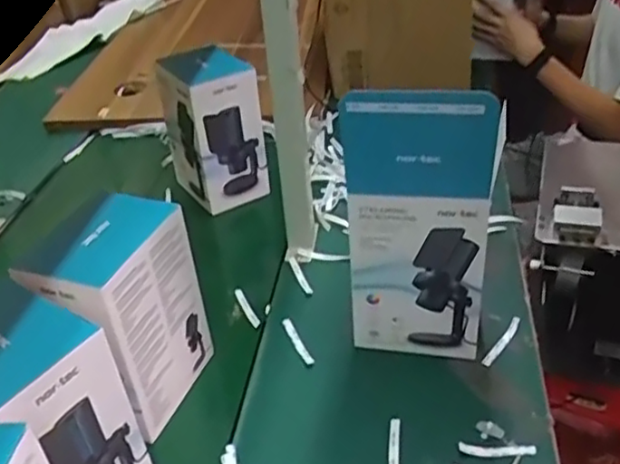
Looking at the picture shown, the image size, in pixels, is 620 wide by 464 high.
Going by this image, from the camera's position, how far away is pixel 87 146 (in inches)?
52.95

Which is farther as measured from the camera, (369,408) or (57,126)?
(57,126)

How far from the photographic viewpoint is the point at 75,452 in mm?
587

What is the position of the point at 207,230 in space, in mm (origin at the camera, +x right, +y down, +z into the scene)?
(-178, -2, 1144)

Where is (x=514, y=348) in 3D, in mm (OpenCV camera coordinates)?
(256, 146, 829)

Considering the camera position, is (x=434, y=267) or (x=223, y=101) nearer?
(x=434, y=267)

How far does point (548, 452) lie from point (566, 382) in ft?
1.67

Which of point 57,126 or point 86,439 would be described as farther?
point 57,126

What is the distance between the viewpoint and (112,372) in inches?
23.65

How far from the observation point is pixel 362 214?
717 millimetres

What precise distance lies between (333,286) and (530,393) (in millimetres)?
301

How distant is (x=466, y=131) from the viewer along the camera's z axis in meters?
0.61

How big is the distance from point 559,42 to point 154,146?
89.1cm

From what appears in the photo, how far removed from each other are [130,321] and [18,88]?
3.931 ft

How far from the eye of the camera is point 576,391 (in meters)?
1.15

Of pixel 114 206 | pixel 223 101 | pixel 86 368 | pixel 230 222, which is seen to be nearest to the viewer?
pixel 86 368

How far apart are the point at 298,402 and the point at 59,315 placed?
0.31 meters

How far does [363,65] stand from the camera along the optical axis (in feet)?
4.50

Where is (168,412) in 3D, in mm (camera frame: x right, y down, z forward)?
(-165, 211, 771)

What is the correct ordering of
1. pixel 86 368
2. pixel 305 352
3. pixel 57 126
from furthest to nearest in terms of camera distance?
pixel 57 126 > pixel 305 352 > pixel 86 368

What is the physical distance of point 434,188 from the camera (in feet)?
2.23

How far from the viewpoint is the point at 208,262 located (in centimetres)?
115.6

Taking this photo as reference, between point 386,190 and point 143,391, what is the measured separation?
33.9 centimetres
